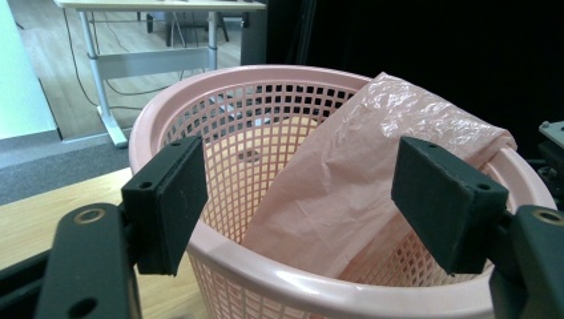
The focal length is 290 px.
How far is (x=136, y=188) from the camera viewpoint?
0.070 meters

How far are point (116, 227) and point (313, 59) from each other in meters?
1.711

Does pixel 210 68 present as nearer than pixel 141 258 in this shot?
No

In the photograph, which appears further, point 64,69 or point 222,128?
point 64,69

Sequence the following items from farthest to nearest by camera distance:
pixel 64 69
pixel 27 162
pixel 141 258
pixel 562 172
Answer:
pixel 64 69 → pixel 27 162 → pixel 562 172 → pixel 141 258

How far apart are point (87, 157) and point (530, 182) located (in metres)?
1.761

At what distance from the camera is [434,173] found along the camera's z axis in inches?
3.21

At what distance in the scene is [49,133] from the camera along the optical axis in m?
1.502

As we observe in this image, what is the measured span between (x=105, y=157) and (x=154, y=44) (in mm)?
2084

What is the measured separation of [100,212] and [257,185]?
27.2cm

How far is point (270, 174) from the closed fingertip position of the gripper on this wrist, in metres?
0.238

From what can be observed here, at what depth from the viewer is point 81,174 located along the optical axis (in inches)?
54.46

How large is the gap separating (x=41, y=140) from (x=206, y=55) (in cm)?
110.1

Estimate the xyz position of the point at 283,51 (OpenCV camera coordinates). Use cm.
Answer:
(1.3, -67.7, 179.8)

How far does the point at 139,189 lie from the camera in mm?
70

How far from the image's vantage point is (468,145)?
0.224m

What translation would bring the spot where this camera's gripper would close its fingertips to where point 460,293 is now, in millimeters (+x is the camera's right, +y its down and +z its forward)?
(66, 57, 5)

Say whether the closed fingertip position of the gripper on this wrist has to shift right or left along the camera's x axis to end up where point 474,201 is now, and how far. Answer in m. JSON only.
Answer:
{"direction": "right", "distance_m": 0.040}

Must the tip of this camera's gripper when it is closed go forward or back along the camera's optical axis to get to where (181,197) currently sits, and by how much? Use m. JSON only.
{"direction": "back", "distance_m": 0.023}

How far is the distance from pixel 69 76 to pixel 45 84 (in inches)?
7.82

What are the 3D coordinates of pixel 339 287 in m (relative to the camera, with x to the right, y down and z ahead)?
(0.022, 0.048, 0.107)

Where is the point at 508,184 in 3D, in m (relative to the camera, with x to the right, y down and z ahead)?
(0.158, 0.017, 0.199)

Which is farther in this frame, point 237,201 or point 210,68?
point 210,68

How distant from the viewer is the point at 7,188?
126.2cm

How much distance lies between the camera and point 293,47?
173.6 cm

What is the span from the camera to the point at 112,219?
6.7 cm

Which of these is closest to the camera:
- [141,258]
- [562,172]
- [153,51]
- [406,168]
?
[141,258]
